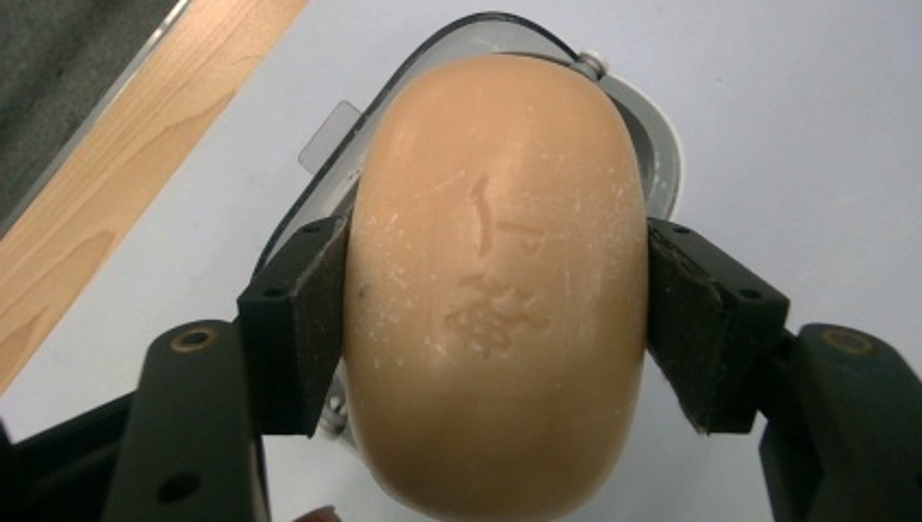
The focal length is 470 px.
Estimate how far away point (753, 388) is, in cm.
7.3
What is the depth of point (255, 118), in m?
0.197
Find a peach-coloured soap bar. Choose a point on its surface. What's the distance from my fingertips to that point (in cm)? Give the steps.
Where the fingertips would meet: pixel (482, 240), depth ≈ 10.8 cm
Peach-coloured soap bar: pixel (496, 262), depth ≈ 7.3 cm
Ahead = object depth - fingertip depth = 7.3 - 10.8 = -3.5 cm
Right of the fingertips ≈ 0.1 cm
Down from the fingertips ≈ 0.5 cm
Straight-line distance = sqrt(ahead^2 + right^2 + down^2) = sqrt((-3.5)^2 + 0.1^2 + 0.5^2) = 3.5 cm
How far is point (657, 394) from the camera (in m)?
0.171
